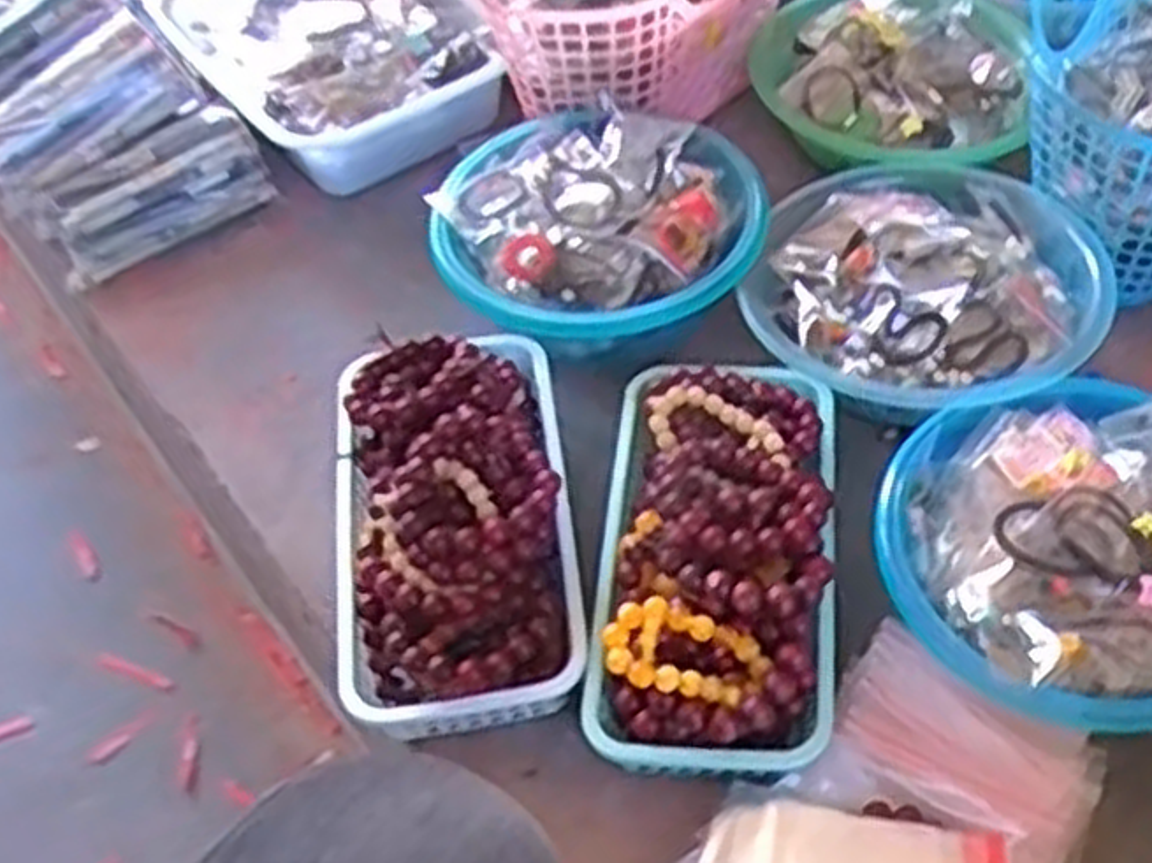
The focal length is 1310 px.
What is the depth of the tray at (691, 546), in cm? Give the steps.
Edge pixels: (720, 365), (696, 775)
Physical span ≈ 22.9 cm
Apparent span = sqrt((720 - 696)^2 + (775 - 365)^2) = 411 px
Depth = focal length * physical span / apparent span = 1310 * 22.9 / 411 = 73.0 cm
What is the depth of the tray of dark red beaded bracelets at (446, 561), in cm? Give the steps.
Edge pixels: (444, 337), (463, 733)
Physical span ≈ 22.7 cm
Apparent span = sqrt((463 - 444)^2 + (733 - 337)^2) = 396 px
Depth = focal length * physical span / apparent span = 1310 * 22.7 / 396 = 75.1 cm
